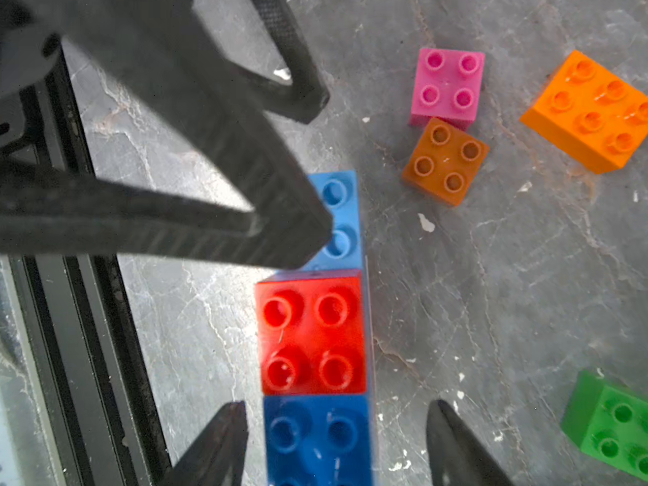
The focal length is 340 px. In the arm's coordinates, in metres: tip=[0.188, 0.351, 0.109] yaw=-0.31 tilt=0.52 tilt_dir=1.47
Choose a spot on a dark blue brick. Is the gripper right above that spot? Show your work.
Dark blue brick: pixel (319, 447)
Spot straight below the gripper: (336, 418)
Gap right in the image: about -0.004 m
Gap up in the image: about -0.006 m
Image right, in the arm's axes = (cos(yaw), sin(yaw)) = (cos(-0.31), sin(-0.31)) = (0.952, -0.305)
Image up, in the arm's axes = (-sin(yaw), cos(yaw)) = (0.305, 0.952)
Move = gap right * image right + gap up * image up = -0.004 * (0.952, -0.305) + (-0.006) * (0.305, 0.952) = (-0.006, -0.004) m
Target = tip + move = (0.188, 0.351) + (-0.006, -0.004) = (0.182, 0.347) m
Distance to move = sqrt((-0.006)^2 + (-0.004)^2) = 0.007 m
Lined up (within 0.02 m)? 0.007 < 0.02, so yes
